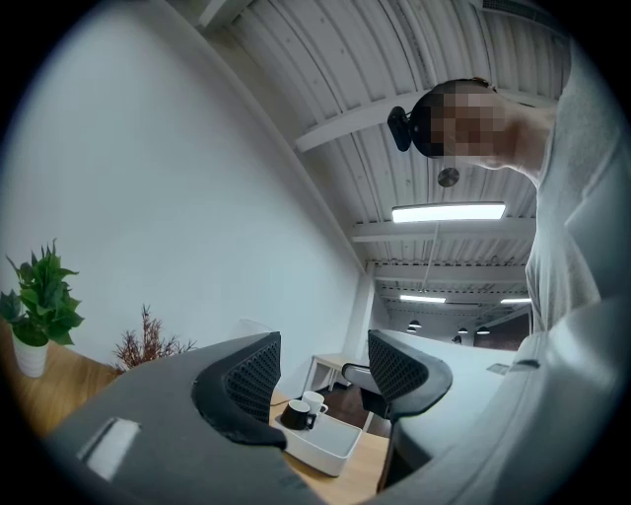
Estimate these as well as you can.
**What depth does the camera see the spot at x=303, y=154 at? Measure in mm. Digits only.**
1426

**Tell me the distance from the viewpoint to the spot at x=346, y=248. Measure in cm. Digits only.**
244.2

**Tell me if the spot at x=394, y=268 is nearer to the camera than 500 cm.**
Yep

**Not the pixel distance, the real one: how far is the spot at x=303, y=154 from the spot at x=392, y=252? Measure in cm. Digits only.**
230.0

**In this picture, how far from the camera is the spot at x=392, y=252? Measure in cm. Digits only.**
267.7

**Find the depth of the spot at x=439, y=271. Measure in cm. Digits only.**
240.4

